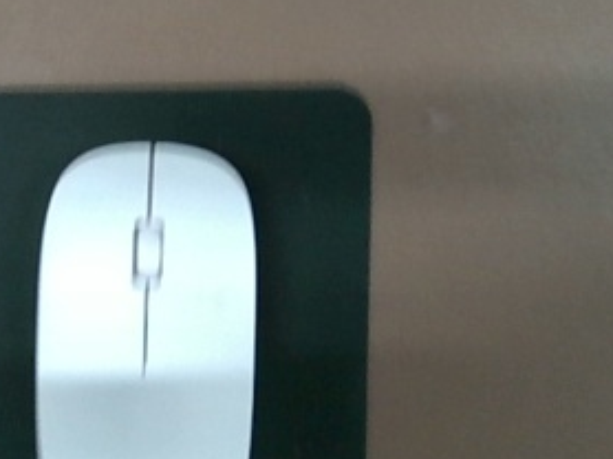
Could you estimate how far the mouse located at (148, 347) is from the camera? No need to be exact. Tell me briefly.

Maybe 9 inches.

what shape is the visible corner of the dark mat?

Rounded

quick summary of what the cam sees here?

A white computer mouse sits on a dark mat with rounded corners, on a brown surface.

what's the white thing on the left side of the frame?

It's a computer mouse with a scroll wheel.

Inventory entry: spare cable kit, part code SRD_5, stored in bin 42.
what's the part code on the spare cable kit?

The part code is SRD_5.

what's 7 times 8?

56

